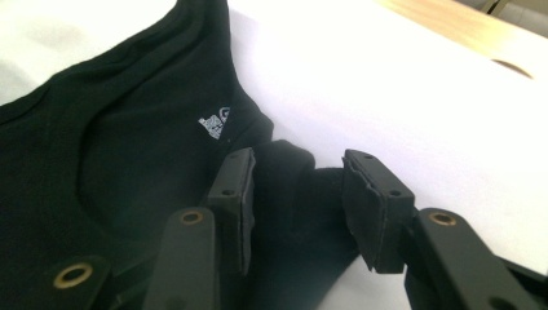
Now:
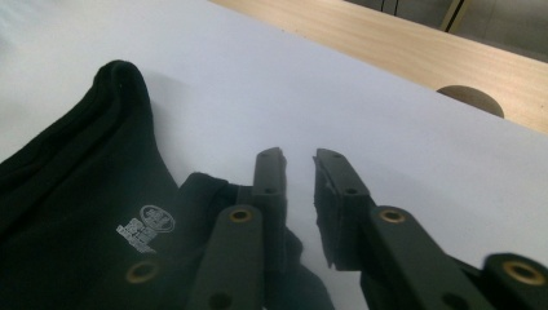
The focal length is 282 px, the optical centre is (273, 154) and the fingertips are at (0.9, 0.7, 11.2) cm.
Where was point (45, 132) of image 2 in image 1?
[134, 37]
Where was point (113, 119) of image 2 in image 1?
[193, 37]
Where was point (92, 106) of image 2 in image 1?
[174, 23]
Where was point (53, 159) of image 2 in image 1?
[138, 62]
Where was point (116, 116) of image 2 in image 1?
[196, 35]
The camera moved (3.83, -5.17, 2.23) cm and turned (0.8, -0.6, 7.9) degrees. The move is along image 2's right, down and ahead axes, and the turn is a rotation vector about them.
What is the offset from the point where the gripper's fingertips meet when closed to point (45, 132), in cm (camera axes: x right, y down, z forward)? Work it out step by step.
In image 1: (134, 37)
Lens distortion: small
Without the rotation = (134, 37) rotated by (-0.8, 0.6, -7.9) degrees = (124, 62)
Shift in x = 124 - 45 = 79 px
Pixels from centre = 124 - 273 = -149 px
Depth = (focal length × move right - pixels from centre × move ahead) / shift = (282 × 3.83 - (-149) × 2.23) / 79 = (1080.06 - (-332.27)) / 79 = 1412.33 / 79 = 17.9 cm
Right of the camera = (x - centre x) × depth / focal length = (45 - 273) × 17.9 / 282 = -14.5 cm
Down from the camera = (y - centre y) × depth / focal length = (132 - 154) × 17.9 / 282 = -1.4 cm
From the fingertips = (right, down, depth) - fingertips = (-14.5, -1.4, 17.9) - (0.9, 0.7, 11.2) = (-15.4, -2.1, 6.7) cm
Between the fingers? no
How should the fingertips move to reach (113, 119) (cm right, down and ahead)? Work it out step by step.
In image 1: (193, 37)
Lens distortion: small
Without the rotation = (193, 37) rotated by (-0.8, 0.6, -7.9) degrees = (182, 54)
Shift in x = 182 - 113 = 69 px
Pixels from centre = 182 - 273 = -91 px
Depth = (focal length × move right - pixels from centre × move ahead) / shift = (282 × 3.83 - (-91) × 2.23) / 69 = (1080.06 - (-202.93)) / 69 = 1282.99 / 69 = 18.6 cm
Right of the camera = (x - centre x) × depth / focal length = (113 - 273) × 18.6 / 282 = -10.6 cm
Down from the camera = (y - centre y) × depth / focal length = (119 - 154) × 18.6 / 282 = -2.3 cm
From the fingertips = (right, down, depth) - fingertips = (-10.6, -2.3, 18.6) - (0.9, 0.7, 11.2) = (-11.5, -3.0, 7.4) cm
Between the fingers? no
